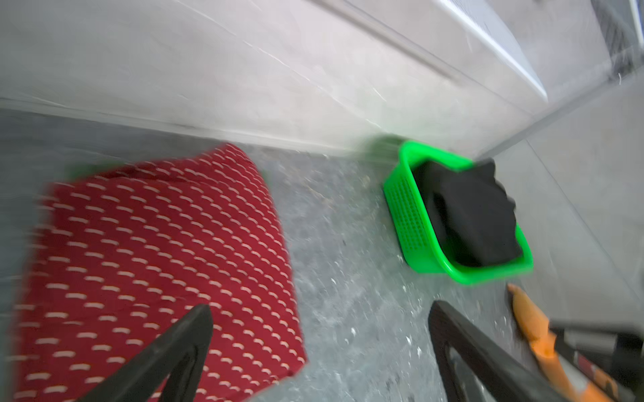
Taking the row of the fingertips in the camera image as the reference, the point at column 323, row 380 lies below it.
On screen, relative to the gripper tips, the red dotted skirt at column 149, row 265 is higher.
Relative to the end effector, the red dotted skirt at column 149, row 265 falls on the left.
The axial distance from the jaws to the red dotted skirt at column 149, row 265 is 7.8 cm.
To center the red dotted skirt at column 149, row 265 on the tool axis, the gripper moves 14.2 cm to the left and 4.6 cm down.
